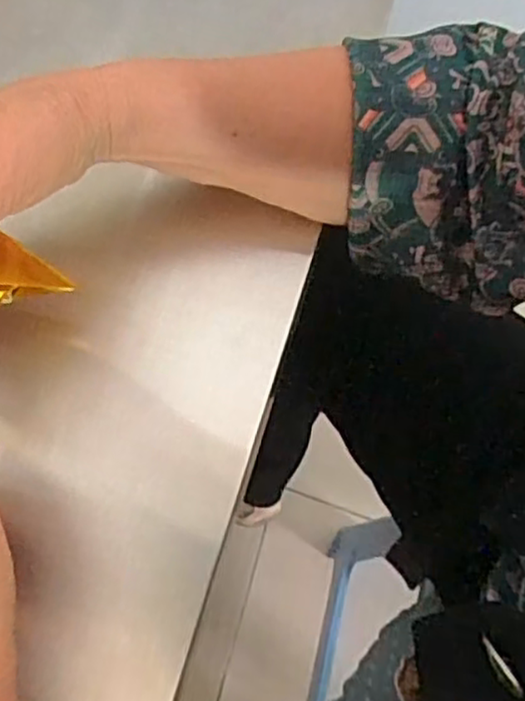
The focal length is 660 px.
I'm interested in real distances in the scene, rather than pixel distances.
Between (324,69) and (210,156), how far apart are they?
6.7cm

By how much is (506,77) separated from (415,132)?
0.150 feet

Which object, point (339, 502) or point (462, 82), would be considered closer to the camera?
point (462, 82)

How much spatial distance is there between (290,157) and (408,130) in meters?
0.055

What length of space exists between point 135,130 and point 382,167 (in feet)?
0.390

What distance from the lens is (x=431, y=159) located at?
1.029 feet

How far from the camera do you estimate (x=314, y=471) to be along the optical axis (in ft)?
3.401

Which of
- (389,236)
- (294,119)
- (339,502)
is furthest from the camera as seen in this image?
(339,502)

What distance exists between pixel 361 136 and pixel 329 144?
15 millimetres

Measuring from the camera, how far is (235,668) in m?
0.954

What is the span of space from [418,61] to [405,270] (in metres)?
0.107

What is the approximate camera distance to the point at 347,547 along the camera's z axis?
926 mm

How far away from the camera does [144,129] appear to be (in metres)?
0.279

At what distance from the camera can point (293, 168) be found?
1.024ft

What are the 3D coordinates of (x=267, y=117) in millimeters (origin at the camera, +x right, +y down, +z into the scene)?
(3, -107, 293)

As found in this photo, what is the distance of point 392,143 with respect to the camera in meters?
0.309

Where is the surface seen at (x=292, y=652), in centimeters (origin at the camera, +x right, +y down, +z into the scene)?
(3.0, 38.9, 98.7)

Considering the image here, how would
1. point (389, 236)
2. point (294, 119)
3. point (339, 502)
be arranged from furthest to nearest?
1. point (339, 502)
2. point (389, 236)
3. point (294, 119)

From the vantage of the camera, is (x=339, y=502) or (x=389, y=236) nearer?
(x=389, y=236)

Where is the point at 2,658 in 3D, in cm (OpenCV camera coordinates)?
(-8.0, 9.2, 21.2)

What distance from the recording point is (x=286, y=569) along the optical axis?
1025 millimetres

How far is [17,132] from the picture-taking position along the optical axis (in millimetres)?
231
